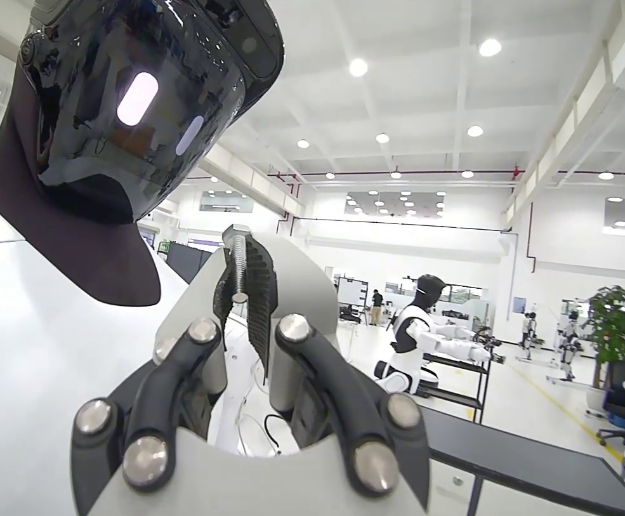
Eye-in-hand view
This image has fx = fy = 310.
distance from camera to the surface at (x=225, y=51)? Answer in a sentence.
Its depth is about 0.21 metres.
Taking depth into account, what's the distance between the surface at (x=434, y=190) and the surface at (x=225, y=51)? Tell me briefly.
7.87 metres or so.
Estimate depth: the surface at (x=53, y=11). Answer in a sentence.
I'd say 0.15 metres.
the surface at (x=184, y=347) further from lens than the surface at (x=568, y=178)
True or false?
false
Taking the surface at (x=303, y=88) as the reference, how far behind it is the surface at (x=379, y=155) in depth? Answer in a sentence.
The surface at (x=379, y=155) sits 1.45 metres further back.
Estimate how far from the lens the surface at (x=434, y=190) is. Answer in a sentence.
The camera is 7.44 metres from the surface at (x=434, y=190).
